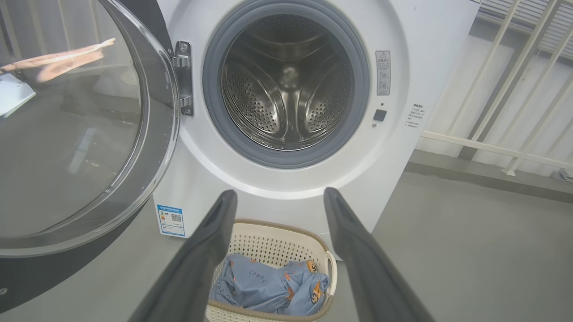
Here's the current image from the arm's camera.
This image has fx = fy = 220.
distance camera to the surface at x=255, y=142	496 millimeters
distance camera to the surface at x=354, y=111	437 millimeters
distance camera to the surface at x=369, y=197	516 millimeters
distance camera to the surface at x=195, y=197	526 millimeters
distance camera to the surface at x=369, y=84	416 millimeters
